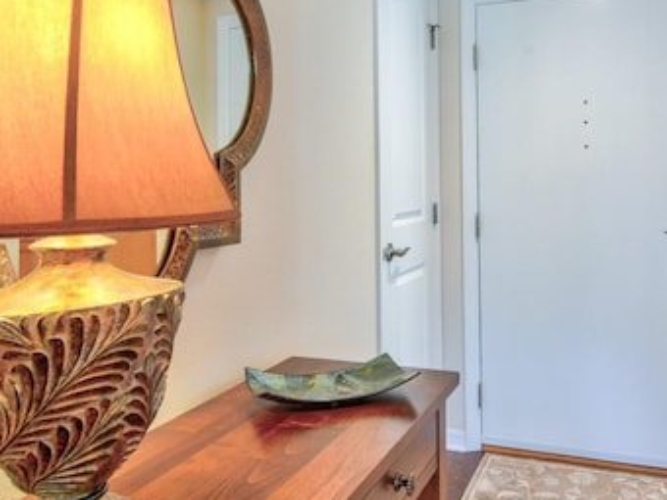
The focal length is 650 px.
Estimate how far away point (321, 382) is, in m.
1.305
